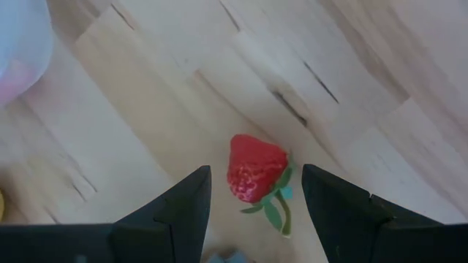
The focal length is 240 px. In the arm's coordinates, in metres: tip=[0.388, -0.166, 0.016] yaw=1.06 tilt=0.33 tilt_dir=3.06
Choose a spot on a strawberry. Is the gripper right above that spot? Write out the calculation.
Strawberry: pixel (255, 167)
Going straight down, the gripper lands at: (258, 170)
Offset right in the picture ≈ -0.002 m
Offset up in the picture ≈ 0.001 m
Picture right, in the arm's axes = (cos(yaw), sin(yaw)) = (cos(1.06), sin(1.06)) = (0.489, 0.872)
Picture up, in the arm's axes = (-sin(yaw), cos(yaw)) = (-0.872, 0.489)
Move = offset right · picture right + offset up · picture up = -0.002 · (0.489, 0.872) + 0.001 · (-0.872, 0.489) = (-0.002, -0.001) m
New position = tip + move = (0.388, -0.166) + (-0.002, -0.001) = (0.386, -0.167) m
Length of the move = √((-0.002)² + (-0.001)²) = 0.002 m
Lined up (within 0.02 m)? 0.002 < 0.02, so yes
